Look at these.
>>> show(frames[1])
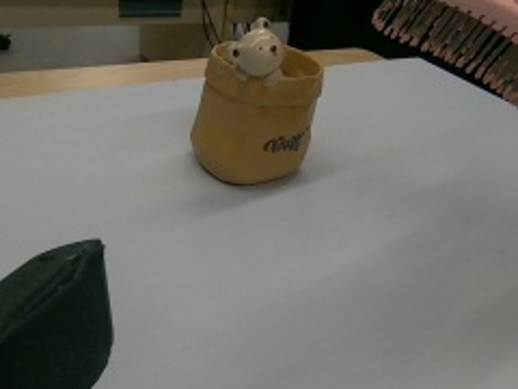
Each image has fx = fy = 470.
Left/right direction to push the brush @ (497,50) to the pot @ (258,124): left.
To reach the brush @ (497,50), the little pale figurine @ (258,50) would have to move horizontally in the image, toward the right.
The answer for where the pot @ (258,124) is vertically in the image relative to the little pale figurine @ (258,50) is down.
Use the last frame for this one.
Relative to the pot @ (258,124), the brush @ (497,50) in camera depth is closer.
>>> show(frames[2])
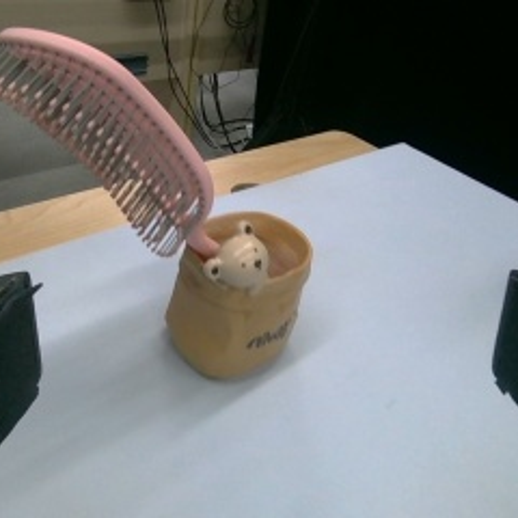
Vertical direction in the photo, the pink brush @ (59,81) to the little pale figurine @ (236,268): down.
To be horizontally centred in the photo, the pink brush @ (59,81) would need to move right.
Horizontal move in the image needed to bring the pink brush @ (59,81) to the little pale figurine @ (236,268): right.
